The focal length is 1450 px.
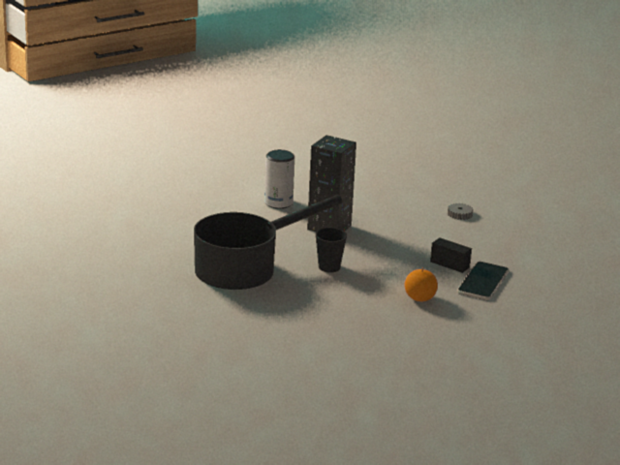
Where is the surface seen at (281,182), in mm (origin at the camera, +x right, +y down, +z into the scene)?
(-64, -112, 3257)

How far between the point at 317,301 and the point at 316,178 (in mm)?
339

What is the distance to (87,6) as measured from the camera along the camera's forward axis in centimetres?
391.5

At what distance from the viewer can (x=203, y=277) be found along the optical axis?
9.707ft

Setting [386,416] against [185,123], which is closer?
[386,416]

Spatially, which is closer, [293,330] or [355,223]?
[293,330]

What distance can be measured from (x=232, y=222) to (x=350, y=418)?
0.660 m

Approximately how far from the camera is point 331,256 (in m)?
3.002

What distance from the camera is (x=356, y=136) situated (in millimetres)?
3692

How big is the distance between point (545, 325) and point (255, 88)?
138.6 cm

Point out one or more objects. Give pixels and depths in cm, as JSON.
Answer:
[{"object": "cup", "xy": [330, 248], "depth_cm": 299.1}, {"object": "pot", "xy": [242, 234], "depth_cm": 306.8}]

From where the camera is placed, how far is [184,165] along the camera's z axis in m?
3.485

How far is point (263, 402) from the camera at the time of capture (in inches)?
101.49

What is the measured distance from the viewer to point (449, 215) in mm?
3294

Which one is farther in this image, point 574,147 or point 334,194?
point 574,147

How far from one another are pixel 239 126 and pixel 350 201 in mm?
629

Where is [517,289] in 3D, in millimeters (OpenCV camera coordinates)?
(430, 117, 2996)

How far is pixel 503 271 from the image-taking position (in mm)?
3045
